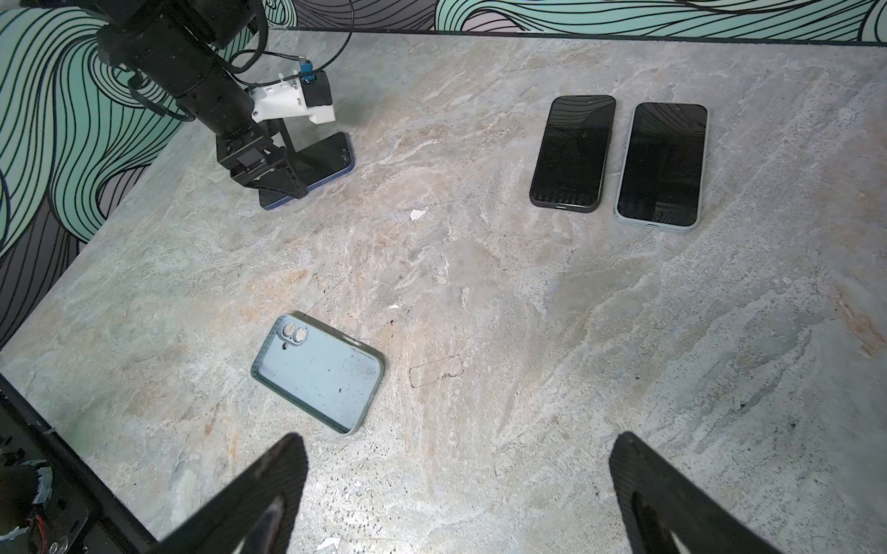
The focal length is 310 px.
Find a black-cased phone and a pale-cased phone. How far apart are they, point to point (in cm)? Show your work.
Black-cased phone: pixel (573, 153), depth: about 35.6 cm
Pale-cased phone: pixel (661, 163), depth: about 32.5 cm
Offset across the image: about 8.2 cm
Depth offset = 35.6 - 32.5 = 3.1 cm
Total distance = sqrt(offset across the image^2 + depth offset^2) = sqrt(8.2^2 + 3.1^2) = 8.8 cm
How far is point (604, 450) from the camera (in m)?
0.251
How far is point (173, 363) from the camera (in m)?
0.387
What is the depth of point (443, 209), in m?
0.380
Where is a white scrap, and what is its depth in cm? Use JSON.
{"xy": [417, 213], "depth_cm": 38.7}
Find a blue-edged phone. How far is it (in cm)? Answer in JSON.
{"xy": [331, 153], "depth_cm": 45.4}
